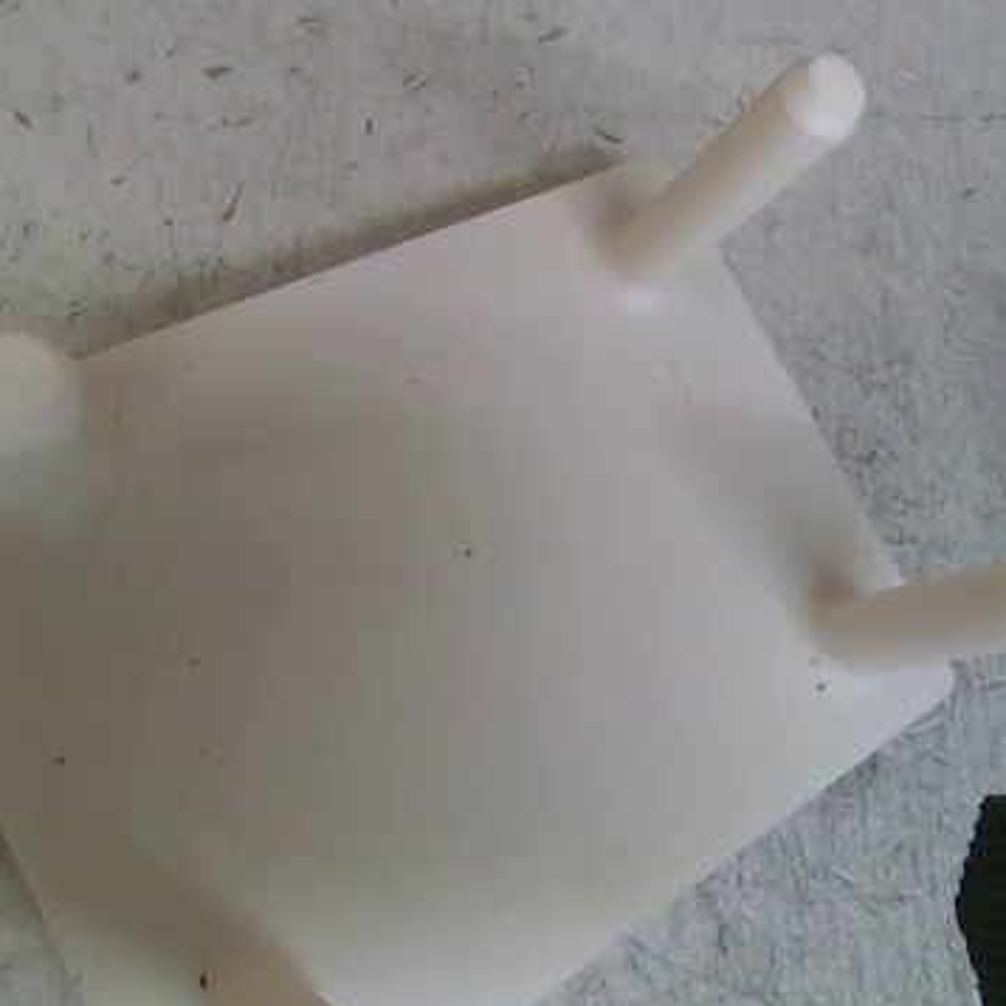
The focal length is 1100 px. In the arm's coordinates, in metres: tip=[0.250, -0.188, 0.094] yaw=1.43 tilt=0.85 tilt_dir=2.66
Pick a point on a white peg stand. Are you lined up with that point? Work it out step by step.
White peg stand: pixel (421, 655)
Going straight down, the gripper lands at: (302, 851)
Error right in the image ~ 0.017 m
Error up in the image ~ 0.029 m
Image right, in the arm's axes = (cos(yaw), sin(yaw)) = (cos(1.43), sin(1.43)) = (0.140, 0.990)
Image up, in the arm's axes = (-sin(yaw), cos(yaw)) = (-0.990, 0.140)
Move = error right * image right + error up * image up = 0.017 * (0.140, 0.990) + 0.029 * (-0.990, 0.140) = (-0.026, 0.021) m
Target = tip + move = (0.250, -0.188) + (-0.026, 0.021) = (0.224, -0.167) m
Distance to move = sqrt((-0.026)**2 + 0.021**2) = 0.033 m
Lined up (within 0.02 m)? 0.033 >= 0.02, so no
